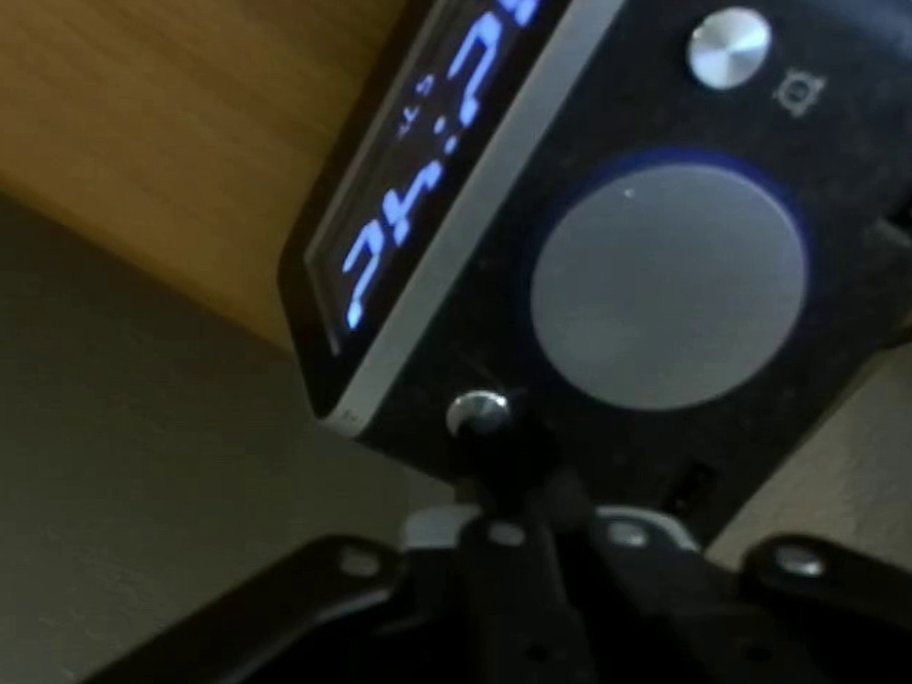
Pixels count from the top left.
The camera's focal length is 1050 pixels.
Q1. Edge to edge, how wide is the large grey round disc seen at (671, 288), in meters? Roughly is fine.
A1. about 0.04 meters

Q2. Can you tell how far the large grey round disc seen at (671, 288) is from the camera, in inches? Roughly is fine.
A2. about 6 inches

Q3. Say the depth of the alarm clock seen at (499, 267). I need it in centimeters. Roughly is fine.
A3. about 16 centimeters

